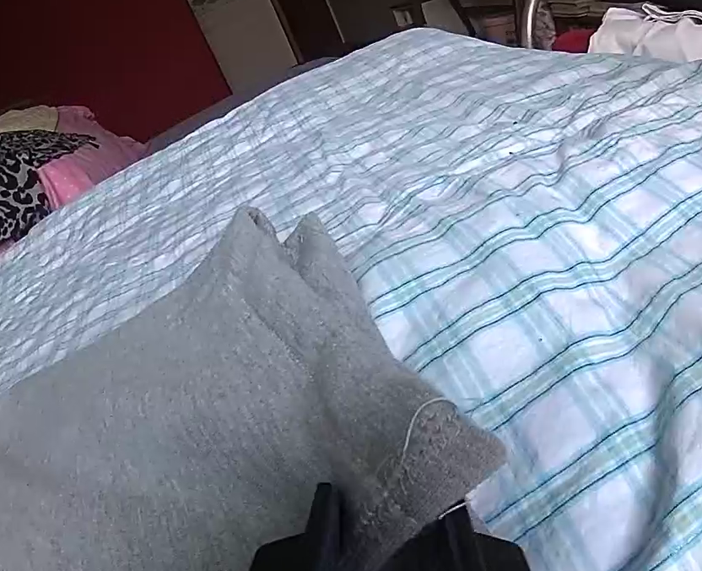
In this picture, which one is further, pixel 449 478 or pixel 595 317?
pixel 595 317

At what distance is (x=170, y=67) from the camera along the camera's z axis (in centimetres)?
323.5

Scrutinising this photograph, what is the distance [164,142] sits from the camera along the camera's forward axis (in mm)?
2280

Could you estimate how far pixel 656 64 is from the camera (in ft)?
1.188

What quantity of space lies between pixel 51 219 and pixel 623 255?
81.5cm

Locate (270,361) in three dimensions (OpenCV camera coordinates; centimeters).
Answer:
(-2.8, 2.6, 18.0)

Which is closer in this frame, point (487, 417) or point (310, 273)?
point (487, 417)

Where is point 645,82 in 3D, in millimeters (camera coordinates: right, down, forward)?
(218, -165, 330)

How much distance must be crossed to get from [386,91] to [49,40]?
3.478m

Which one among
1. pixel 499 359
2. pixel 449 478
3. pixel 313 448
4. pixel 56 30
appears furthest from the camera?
pixel 56 30

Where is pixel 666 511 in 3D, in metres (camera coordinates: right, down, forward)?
(0.082, 0.056, 0.107)

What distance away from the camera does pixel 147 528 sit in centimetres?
15.4

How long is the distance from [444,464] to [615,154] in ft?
0.684

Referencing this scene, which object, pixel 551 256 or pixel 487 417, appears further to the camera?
pixel 551 256

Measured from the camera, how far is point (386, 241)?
256mm

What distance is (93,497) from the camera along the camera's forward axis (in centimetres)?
17.7

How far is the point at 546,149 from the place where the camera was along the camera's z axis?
28.2 centimetres

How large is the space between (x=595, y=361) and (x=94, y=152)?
5.265ft

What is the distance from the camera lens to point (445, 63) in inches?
23.25

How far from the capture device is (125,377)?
0.773 feet

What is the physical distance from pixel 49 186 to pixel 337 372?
1.211 m

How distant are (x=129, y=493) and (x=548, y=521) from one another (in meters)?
0.147

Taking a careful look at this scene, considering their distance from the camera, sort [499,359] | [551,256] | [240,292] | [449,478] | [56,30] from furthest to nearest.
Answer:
[56,30] → [240,292] → [551,256] → [499,359] → [449,478]
